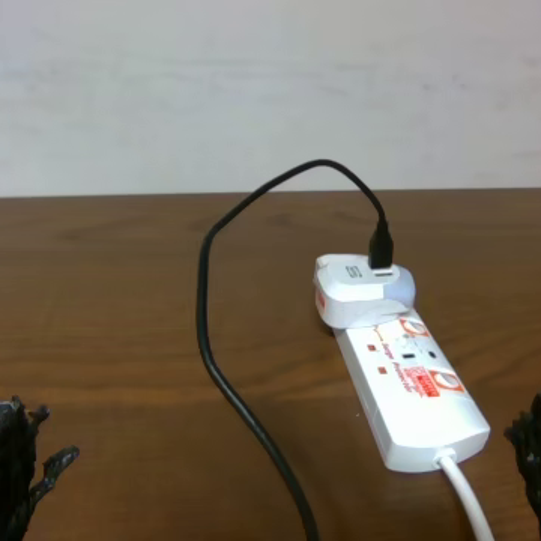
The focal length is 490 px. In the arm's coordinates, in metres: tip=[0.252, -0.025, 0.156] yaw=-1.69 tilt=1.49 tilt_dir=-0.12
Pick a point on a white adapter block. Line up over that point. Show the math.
White adapter block: pixel (355, 286)
Spot straight below the gripper: below the picture
Offset right in the picture ≈ 0.061 m
Offset up in the picture ≈ 0.230 m
Picture right, in the arm's axes = (cos(yaw), sin(yaw)) = (cos(-1.69), sin(-1.69)) = (-0.119, -0.993)
Picture up, in the arm's axes = (-sin(yaw), cos(yaw)) = (0.993, -0.119)
Move = offset right × picture right + offset up × picture up = 0.061 × (-0.119, -0.993) + 0.230 × (0.993, -0.119) = (0.221, -0.088) m
Target = tip + move = (0.252, -0.025) + (0.221, -0.088) = (0.473, -0.113) m
Distance to move = √(0.221² + (-0.088)²) = 0.238 m
Lined up to begin with (within 0.02 m)? 0.238 ≥ 0.02, so no
